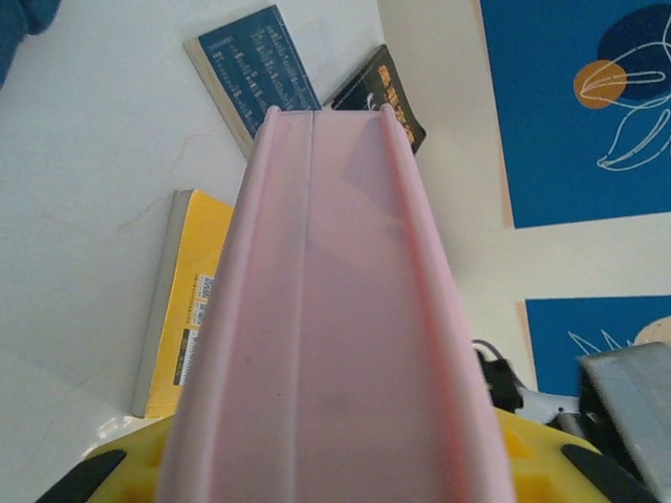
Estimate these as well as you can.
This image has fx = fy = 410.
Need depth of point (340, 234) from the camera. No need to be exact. approx. 86mm
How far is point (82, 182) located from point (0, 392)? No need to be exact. approx. 110mm
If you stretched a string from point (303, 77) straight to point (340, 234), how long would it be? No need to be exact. approx. 357mm
